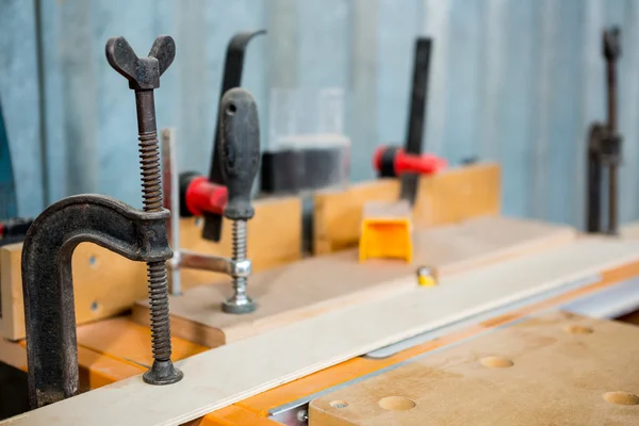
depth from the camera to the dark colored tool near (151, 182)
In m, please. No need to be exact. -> around 1.0 m
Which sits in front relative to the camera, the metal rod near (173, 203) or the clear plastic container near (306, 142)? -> the metal rod
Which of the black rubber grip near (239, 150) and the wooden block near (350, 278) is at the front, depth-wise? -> the black rubber grip
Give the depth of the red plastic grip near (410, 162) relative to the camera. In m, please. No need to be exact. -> around 1.4 m
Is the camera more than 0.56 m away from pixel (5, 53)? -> yes
